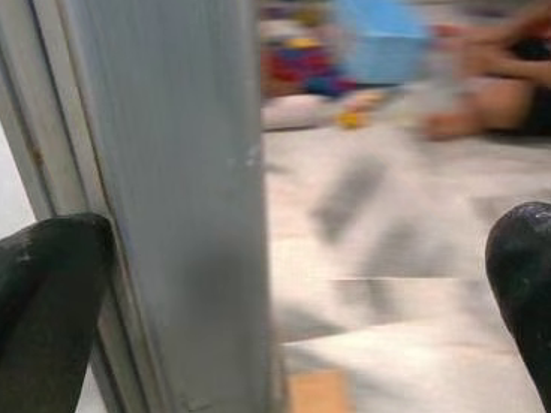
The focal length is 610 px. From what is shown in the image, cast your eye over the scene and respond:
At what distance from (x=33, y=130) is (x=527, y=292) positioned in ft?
0.26

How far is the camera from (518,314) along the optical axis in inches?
3.69

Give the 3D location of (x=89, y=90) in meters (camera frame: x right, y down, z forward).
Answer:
(-0.028, -0.017, 0.090)

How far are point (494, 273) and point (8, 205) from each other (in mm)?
80

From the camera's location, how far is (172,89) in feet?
0.30

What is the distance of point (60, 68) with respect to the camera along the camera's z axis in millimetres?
88

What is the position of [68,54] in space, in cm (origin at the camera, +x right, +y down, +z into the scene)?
(-3.0, -2.2, 8.7)

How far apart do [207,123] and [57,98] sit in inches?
0.89

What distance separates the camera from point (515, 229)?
95 mm

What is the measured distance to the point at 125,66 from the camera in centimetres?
8.9

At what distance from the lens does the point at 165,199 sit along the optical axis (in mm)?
102

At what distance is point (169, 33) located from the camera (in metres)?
0.09

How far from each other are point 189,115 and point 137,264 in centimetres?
3.5

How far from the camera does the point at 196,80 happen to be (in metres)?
0.09

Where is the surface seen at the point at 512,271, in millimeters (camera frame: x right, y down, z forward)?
(36, 10, 94)

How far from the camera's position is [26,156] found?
9.7 cm
